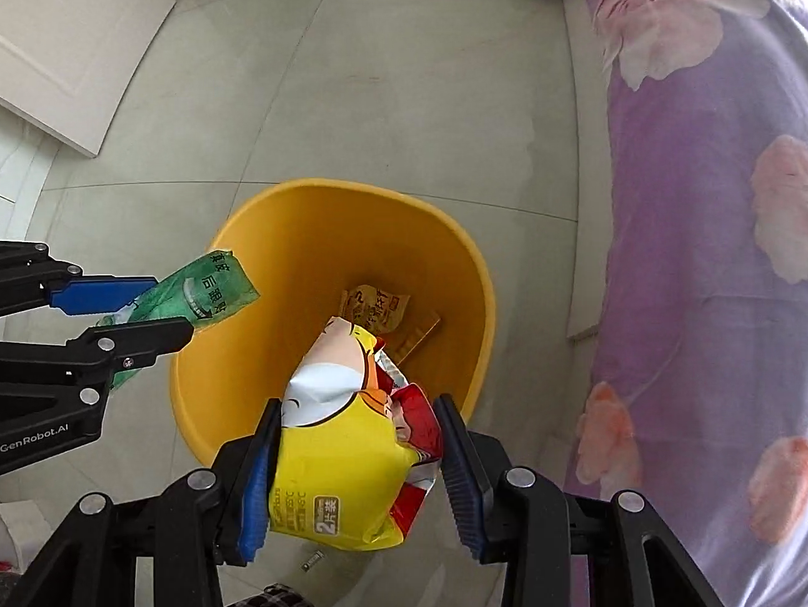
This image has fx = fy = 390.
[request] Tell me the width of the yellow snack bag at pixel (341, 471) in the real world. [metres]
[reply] It measures about 0.035 metres.
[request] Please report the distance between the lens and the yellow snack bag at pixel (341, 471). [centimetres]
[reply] Roughly 8.8 centimetres from the viewpoint.
